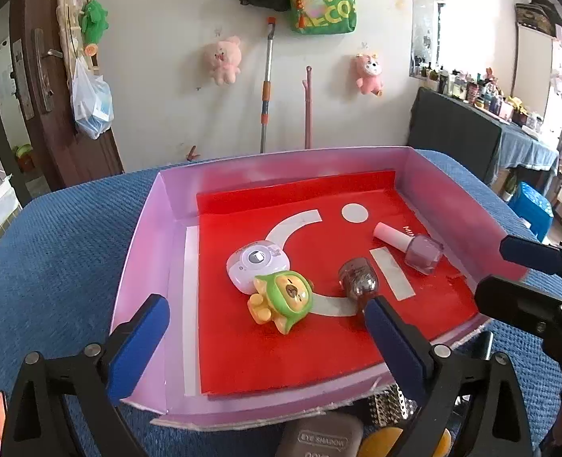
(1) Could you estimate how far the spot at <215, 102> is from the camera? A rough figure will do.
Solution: ~113 cm
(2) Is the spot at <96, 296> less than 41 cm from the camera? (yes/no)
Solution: yes
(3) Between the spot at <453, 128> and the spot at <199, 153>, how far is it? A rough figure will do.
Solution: ~144 cm
